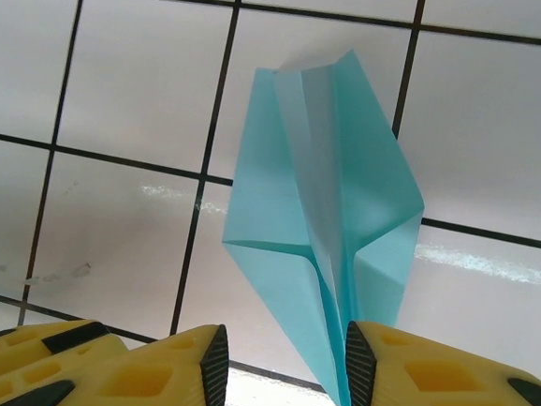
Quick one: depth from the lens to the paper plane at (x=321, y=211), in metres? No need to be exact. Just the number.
0.19
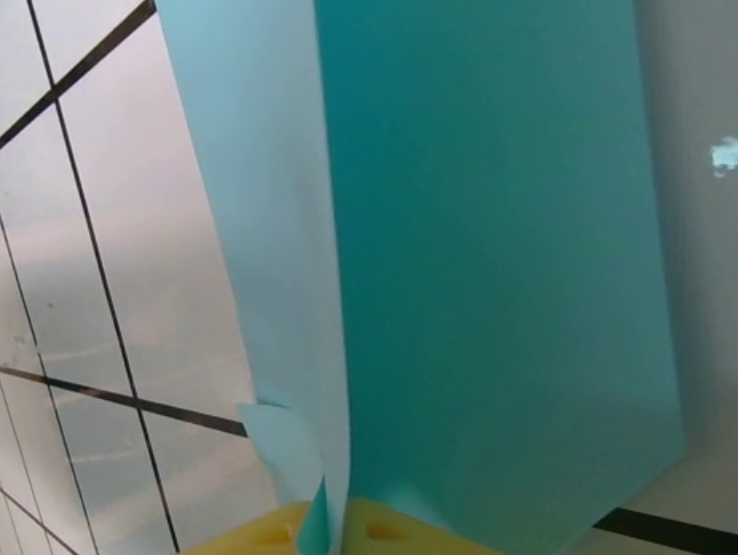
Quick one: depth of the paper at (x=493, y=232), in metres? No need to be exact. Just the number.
0.09
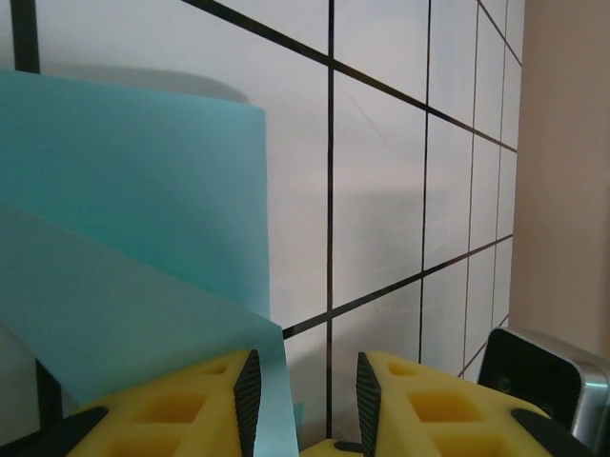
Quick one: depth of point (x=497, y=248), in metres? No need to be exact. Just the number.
0.40
